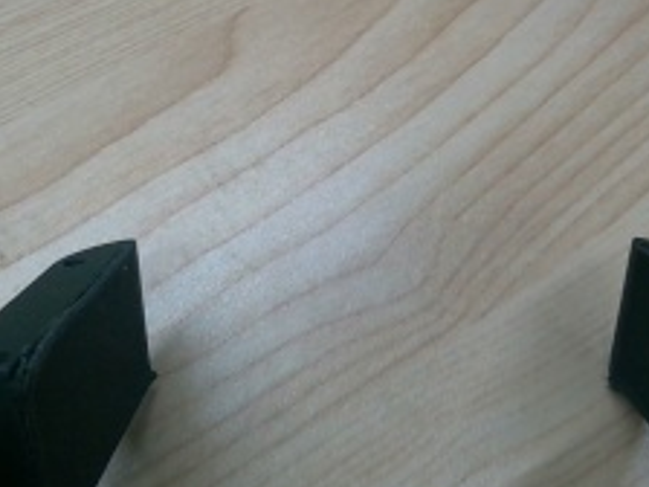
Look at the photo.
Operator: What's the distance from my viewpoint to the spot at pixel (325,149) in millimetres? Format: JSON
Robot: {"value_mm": 123}
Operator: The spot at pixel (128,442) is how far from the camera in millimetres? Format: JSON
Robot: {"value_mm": 99}
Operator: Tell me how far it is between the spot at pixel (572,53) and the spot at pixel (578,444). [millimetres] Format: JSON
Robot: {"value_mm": 82}
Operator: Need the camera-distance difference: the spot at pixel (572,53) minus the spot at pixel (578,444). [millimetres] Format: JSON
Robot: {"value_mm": 38}
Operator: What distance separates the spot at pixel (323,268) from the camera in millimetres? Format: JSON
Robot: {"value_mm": 112}
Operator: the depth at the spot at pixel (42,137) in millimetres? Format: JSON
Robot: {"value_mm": 126}
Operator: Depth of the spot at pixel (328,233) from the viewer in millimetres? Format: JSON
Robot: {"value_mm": 115}
